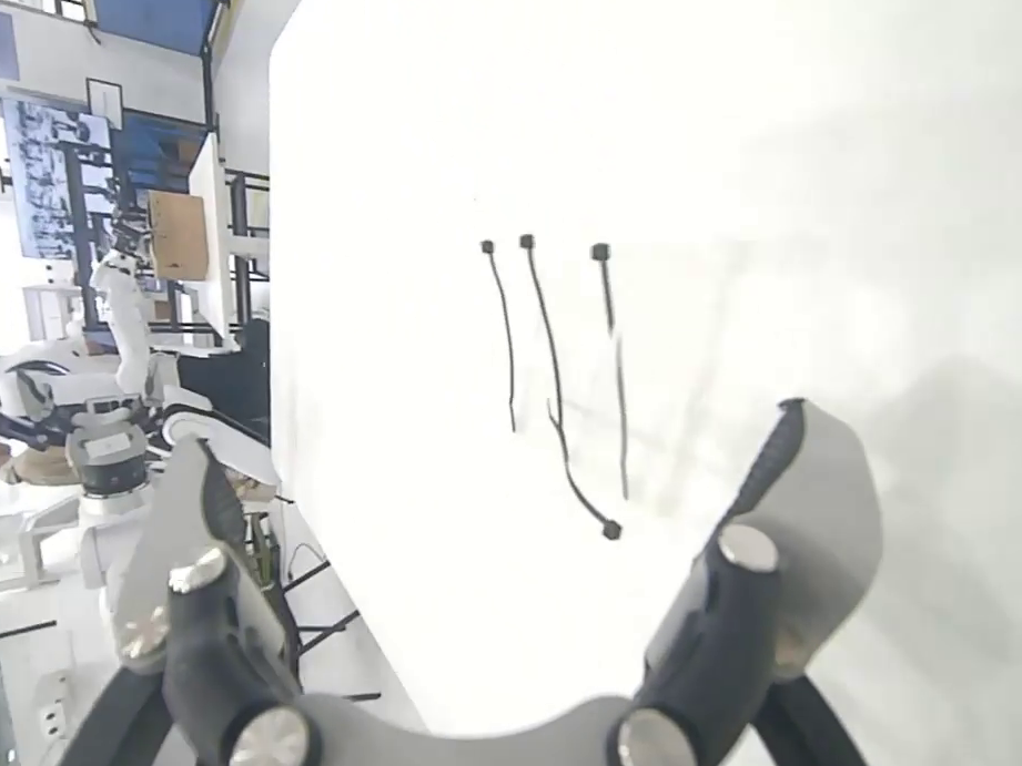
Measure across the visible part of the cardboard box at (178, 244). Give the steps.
True span ≈ 28.0 cm
Endpoints: (178, 193), (178, 278)
Span in the image = 278 - 193 = 85 px
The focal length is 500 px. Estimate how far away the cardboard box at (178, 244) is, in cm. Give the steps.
Depth = focal length · true span / span in the image = 500 · 28.0 / 85 = 164.7 cm
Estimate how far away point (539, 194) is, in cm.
23.3
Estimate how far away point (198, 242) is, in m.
1.710
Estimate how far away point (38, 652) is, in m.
4.524
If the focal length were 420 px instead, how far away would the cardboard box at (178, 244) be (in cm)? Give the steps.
Depth = focal length · true span / span in the image = 420 · 28.0 / 85 = 138.4 cm
